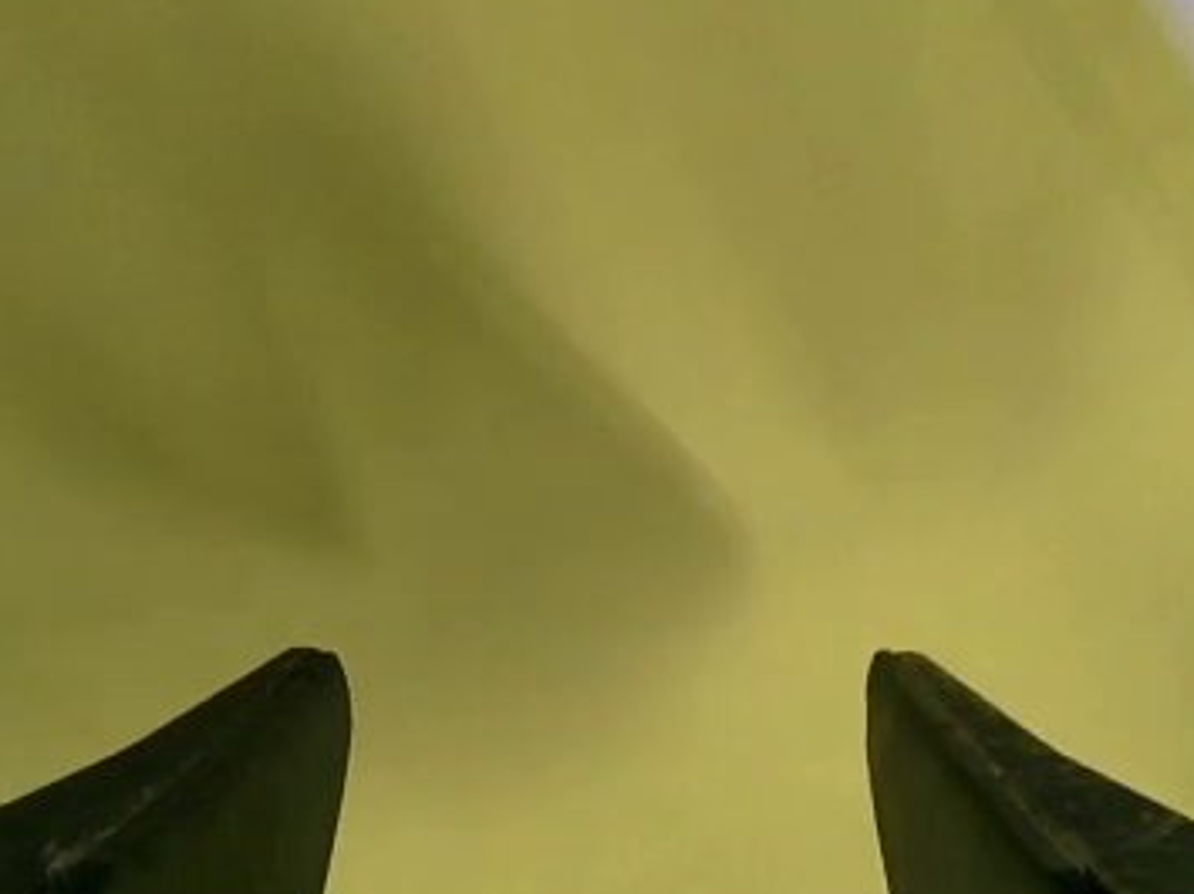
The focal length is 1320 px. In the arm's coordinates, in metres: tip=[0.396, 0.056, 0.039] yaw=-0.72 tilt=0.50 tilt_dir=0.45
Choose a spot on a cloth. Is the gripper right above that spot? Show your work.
Cloth: pixel (581, 217)
Where the gripper would land: (574, 594)
Error right in the picture ≈ 0.002 m
Error up in the picture ≈ 0.048 m
Picture right, in the arm's axes = (cos(yaw), sin(yaw)) = (cos(-0.72), sin(-0.72)) = (0.752, -0.659)
Picture up, in the arm's axes = (-sin(yaw), cos(yaw)) = (0.659, 0.752)
Move = error right · picture right + error up · picture up = 0.002 · (0.752, -0.659) + 0.048 · (0.659, 0.752) = (0.033, 0.035) m
Goal = tip + move = (0.396, 0.056) + (0.033, 0.035) = (0.429, 0.091) m
Length of the move = √(0.033² + 0.035²) = 0.048 m
Lined up (within 0.02 m)? 0.048 ≥ 0.02, so no
